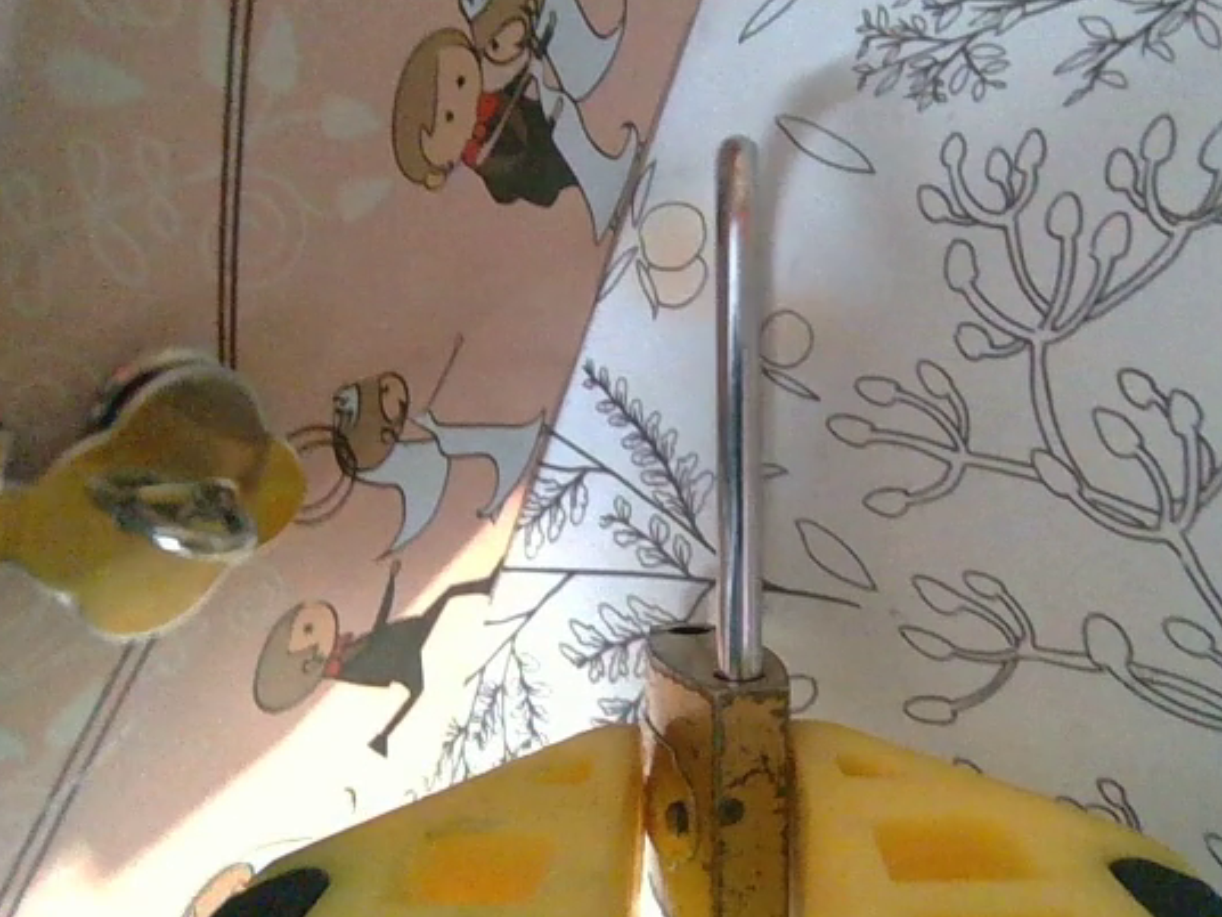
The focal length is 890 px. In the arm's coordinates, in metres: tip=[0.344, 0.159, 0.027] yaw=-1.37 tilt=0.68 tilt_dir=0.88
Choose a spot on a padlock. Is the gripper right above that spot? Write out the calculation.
Padlock: at (719, 785)
Going straight down, the gripper lands at: (713, 769)
Error right in the picture ~ 0.004 m
Error up in the picture ~ 0.001 m
Picture right, in the arm's axes = (cos(yaw), sin(yaw)) = (cos(-1.37), sin(-1.37)) = (0.199, -0.980)
Picture up, in the arm's axes = (-sin(yaw), cos(yaw)) = (0.980, 0.199)
Move = error right * picture right + error up * picture up = 0.004 * (0.199, -0.980) + 0.001 * (0.980, 0.199) = (0.002, -0.004) m
Target = tip + move = (0.344, 0.159) + (0.002, -0.004) = (0.346, 0.155) m
Distance to move = sqrt(0.002**2 + (-0.004)**2) = 0.004 m
Lined up (within 0.02 m)? 0.004 < 0.02, so yes
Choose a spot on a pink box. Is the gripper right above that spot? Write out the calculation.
Pink box: at (308, 135)
Going straight down, the gripper lands at: (713, 769)
Error right in the picture ~ -0.016 m
Error up in the picture ~ 0.058 m
Picture right, in the arm's axes = (cos(yaw), sin(yaw)) = (cos(-1.37), sin(-1.37)) = (0.199, -0.980)
Picture up, in the arm's axes = (-sin(yaw), cos(yaw)) = (0.980, 0.199)
Move = error right * picture right + error up * picture up = -0.016 * (0.199, -0.980) + 0.058 * (0.980, 0.199) = (0.054, 0.027) m
Target = tip + move = (0.344, 0.159) + (0.054, 0.027) = (0.398, 0.186) m
Distance to move = sqrt(0.054**2 + 0.027**2) = 0.060 m
Lined up (within 0.02 m)? 0.060 >= 0.02, so no
